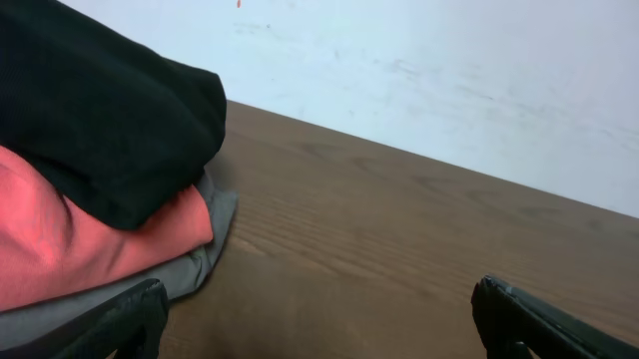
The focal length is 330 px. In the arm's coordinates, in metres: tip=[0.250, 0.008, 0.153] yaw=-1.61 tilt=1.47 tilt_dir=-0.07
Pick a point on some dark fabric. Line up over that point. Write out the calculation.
Dark fabric: at (114, 113)
Spot straight below the gripper: below the image
Offset right in the image ≈ -0.107 m
Offset up in the image ≈ 0.094 m
Image right, in the arm's axes = (cos(yaw), sin(yaw)) = (cos(-1.61), sin(-1.61)) = (-0.039, -0.999)
Image up, in the arm's axes = (-sin(yaw), cos(yaw)) = (0.999, -0.039)
Move = offset right × image right + offset up × image up = -0.107 × (-0.039, -0.999) + 0.094 × (0.999, -0.039) = (0.098, 0.103) m
New position = tip + move = (0.250, 0.008) + (0.098, 0.103) = (0.348, 0.111) m
Length of the move = √(0.098² + 0.103²) = 0.142 m
Lined up already (within 0.02 m)? 0.142 ≥ 0.02, so no
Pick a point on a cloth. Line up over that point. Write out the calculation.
Cloth: at (67, 254)
Spot straight below the gripper: below the image
Offset right in the image ≈ -0.112 m
Offset up in the image ≈ 0.056 m
Image right, in the arm's axes = (cos(yaw), sin(yaw)) = (cos(-1.61), sin(-1.61)) = (-0.039, -0.999)
Image up, in the arm's axes = (-sin(yaw), cos(yaw)) = (0.999, -0.039)
Move = offset right × image right + offset up × image up = -0.112 × (-0.039, -0.999) + 0.056 × (0.999, -0.039) = (0.060, 0.110) m
New position = tip + move = (0.250, 0.008) + (0.060, 0.110) = (0.310, 0.118) m
Length of the move = √(0.060² + 0.110²) = 0.125 m
Lined up already (within 0.02 m)? 0.125 ≥ 0.02, so no
